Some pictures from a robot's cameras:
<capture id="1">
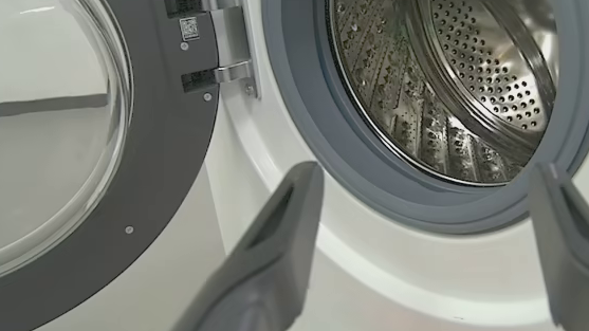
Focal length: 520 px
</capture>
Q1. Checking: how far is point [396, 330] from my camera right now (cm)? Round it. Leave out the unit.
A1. 53

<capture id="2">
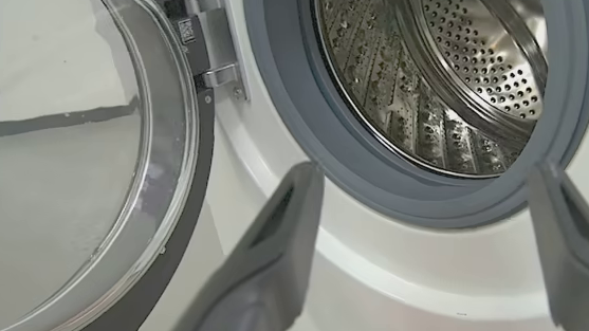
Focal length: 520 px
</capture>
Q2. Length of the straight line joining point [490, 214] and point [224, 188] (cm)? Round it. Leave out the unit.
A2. 35

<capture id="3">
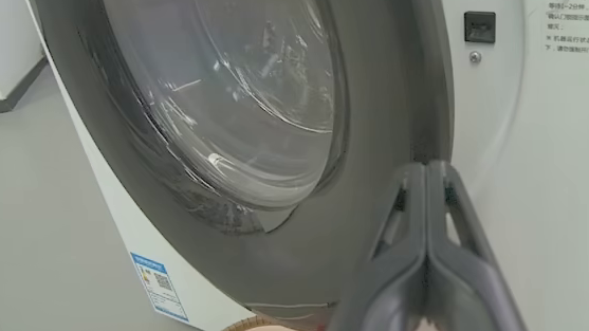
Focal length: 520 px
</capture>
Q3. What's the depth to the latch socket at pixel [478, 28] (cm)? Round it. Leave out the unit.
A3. 33

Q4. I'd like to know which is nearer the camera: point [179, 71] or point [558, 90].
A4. point [558, 90]

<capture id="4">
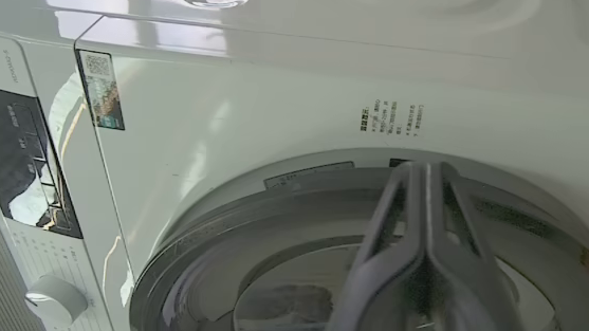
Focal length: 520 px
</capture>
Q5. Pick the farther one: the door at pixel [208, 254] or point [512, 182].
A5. door at pixel [208, 254]

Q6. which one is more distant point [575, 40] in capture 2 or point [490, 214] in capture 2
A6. point [490, 214] in capture 2

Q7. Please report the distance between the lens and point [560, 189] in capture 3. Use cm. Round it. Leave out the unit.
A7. 34

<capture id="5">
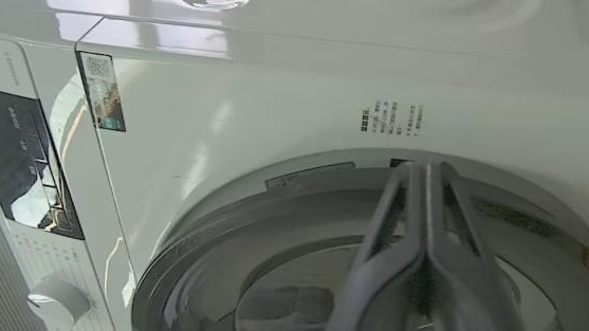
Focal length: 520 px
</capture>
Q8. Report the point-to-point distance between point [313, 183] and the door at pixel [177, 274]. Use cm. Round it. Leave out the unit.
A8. 16

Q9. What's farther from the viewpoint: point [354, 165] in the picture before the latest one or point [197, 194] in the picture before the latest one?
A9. point [197, 194] in the picture before the latest one

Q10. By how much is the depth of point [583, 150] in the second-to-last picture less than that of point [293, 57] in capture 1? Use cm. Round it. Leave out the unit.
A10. 15

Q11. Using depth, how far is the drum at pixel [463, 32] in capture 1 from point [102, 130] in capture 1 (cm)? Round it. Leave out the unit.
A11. 47

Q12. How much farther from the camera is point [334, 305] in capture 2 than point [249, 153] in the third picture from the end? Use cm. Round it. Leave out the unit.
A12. 8

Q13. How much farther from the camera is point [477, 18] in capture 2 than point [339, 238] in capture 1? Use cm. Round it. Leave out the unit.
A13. 9

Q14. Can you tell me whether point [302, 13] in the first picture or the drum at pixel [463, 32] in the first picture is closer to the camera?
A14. point [302, 13] in the first picture

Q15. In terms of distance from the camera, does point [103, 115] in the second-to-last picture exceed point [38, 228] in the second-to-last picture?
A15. no

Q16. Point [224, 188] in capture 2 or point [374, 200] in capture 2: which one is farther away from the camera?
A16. point [224, 188] in capture 2

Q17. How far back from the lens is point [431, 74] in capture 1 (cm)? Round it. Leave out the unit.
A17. 73

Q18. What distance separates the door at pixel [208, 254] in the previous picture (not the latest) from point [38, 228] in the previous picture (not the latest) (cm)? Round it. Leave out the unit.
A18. 20

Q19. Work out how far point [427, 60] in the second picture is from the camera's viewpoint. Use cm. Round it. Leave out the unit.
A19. 73

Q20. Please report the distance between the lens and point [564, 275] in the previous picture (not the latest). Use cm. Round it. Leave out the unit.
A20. 41

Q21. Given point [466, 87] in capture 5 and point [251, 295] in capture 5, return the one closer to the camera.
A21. point [466, 87] in capture 5

